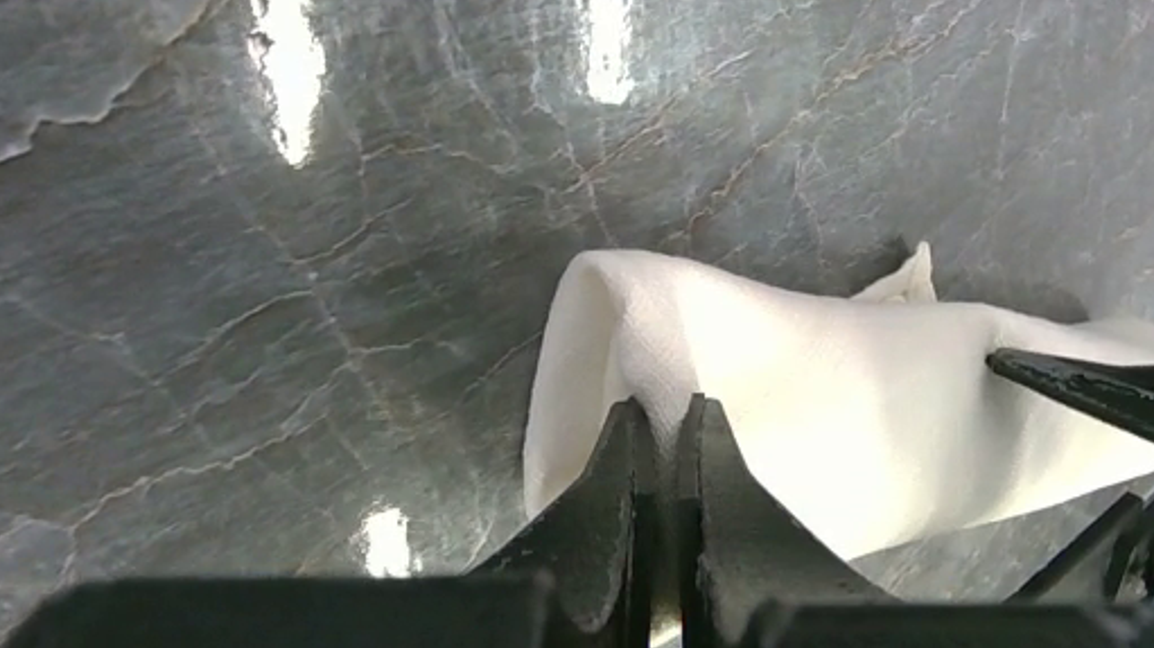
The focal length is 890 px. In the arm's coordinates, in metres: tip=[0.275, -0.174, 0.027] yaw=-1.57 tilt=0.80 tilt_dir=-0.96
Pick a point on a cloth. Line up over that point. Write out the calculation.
Cloth: at (866, 407)
Spot straight below the gripper: (595, 369)
Gap right in the picture: about 0.051 m
Gap up in the picture: about -0.018 m
Picture right, in the arm's axes = (cos(yaw), sin(yaw)) = (cos(-1.57), sin(-1.57)) = (0.001, -1.000)
Picture up, in the arm's axes = (-sin(yaw), cos(yaw)) = (1.000, 0.001)
Move = gap right * picture right + gap up * picture up = 0.051 * (0.001, -1.000) + (-0.018) * (1.000, 0.001) = (-0.018, -0.051) m
Goal = tip + move = (0.275, -0.174) + (-0.018, -0.051) = (0.257, -0.225) m
Length of the move = sqrt((-0.018)^2 + (-0.051)^2) = 0.054 m
Already lined up (within 0.02 m)? 0.054 >= 0.02, so no
